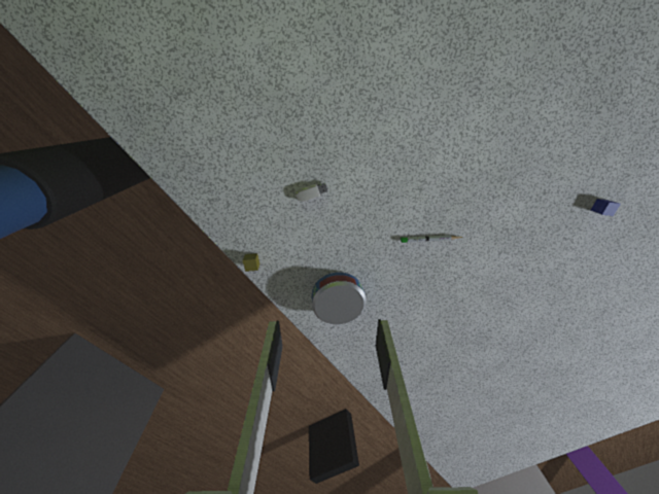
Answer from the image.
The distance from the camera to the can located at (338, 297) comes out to 41 centimetres.
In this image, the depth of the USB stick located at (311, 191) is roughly 35 centimetres.
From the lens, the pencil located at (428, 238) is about 41 centimetres away.
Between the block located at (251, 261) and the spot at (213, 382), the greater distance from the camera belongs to the spot at (213, 382).
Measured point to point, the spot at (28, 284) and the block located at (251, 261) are 163 centimetres apart.
